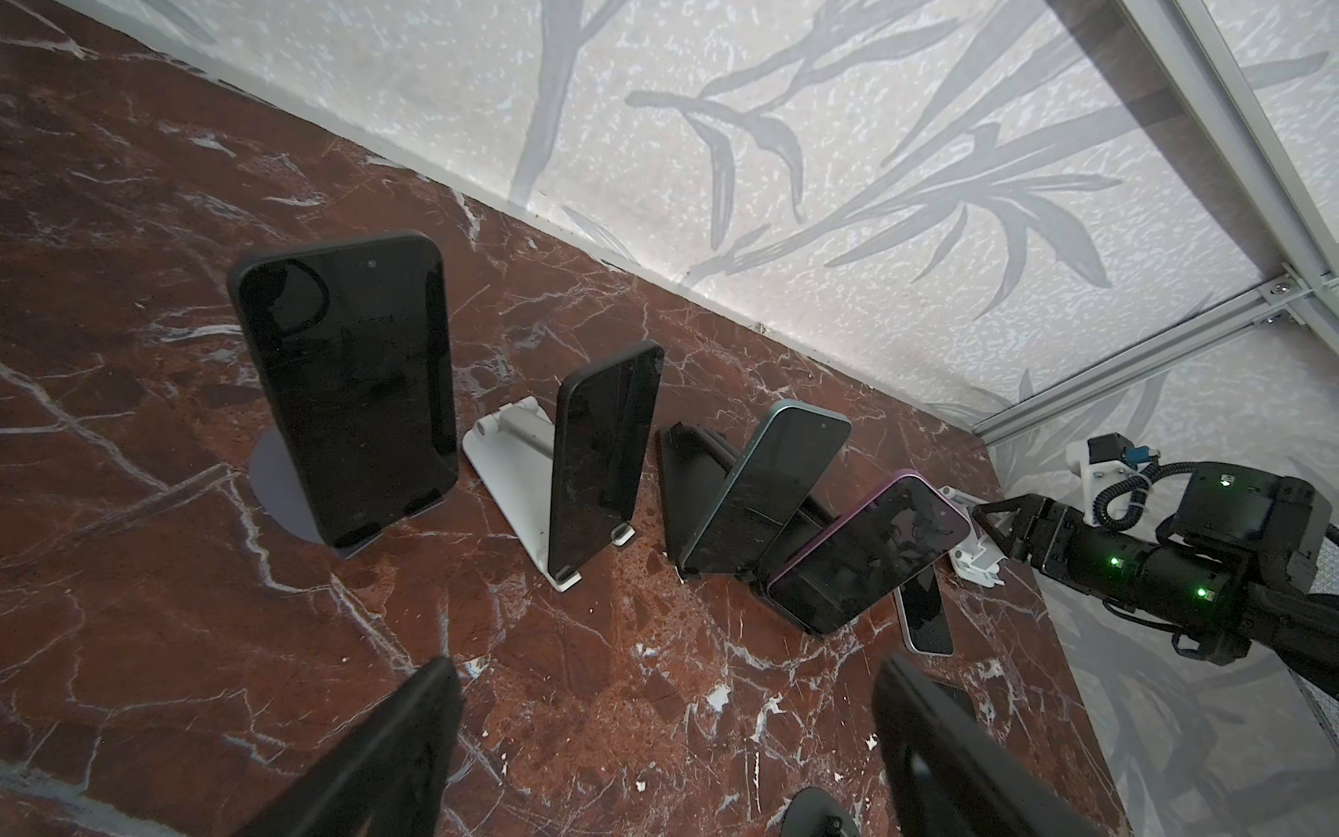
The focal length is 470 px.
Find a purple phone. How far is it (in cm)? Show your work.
Position in the image: (904, 527)
Edge pixels: (794, 615), (941, 497)
Size in pixels = sqrt((941 - 794)**2 + (615 - 497)**2) = 189 px
True size ~ 14.5 cm
Distance from the camera = focal length * true size / size in pixels = 470 * 14.5 / 189 = 36.1 cm
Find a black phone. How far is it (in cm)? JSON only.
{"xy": [341, 306], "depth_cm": 17.8}
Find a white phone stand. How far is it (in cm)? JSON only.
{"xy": [509, 440], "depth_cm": 32.4}
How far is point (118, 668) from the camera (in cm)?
20.6
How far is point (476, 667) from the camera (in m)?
0.274
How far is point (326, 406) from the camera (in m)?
0.195
